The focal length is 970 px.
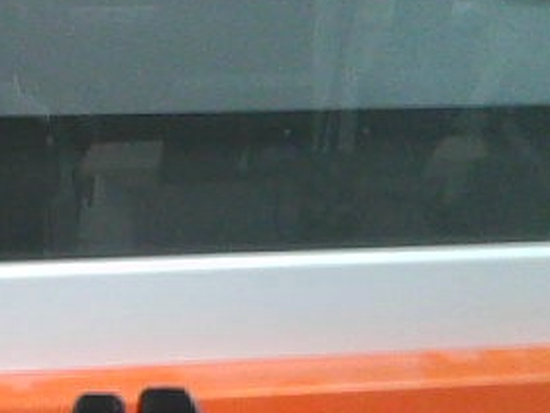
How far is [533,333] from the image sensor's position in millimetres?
350

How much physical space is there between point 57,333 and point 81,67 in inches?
28.29

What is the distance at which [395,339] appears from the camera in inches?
13.28

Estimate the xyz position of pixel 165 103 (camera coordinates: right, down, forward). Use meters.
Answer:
(-0.115, -0.110, 1.025)

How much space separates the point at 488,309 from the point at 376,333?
3.9 centimetres

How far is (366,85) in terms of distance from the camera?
108.2 centimetres

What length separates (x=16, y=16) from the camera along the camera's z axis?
0.952m

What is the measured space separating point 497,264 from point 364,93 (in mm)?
761

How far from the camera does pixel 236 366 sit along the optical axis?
32.2 centimetres

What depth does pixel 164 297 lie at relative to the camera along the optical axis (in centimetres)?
31.0

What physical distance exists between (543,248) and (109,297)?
14.6cm

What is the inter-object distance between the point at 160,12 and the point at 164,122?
0.113 m

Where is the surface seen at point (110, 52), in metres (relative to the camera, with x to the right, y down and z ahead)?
(-0.168, -0.160, 0.987)

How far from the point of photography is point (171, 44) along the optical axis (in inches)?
39.44

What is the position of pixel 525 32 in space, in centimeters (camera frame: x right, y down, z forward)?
(26.2, -18.5, 108.8)

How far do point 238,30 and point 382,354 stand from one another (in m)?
0.722

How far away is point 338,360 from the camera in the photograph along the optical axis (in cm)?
33.2

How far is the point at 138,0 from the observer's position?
981mm
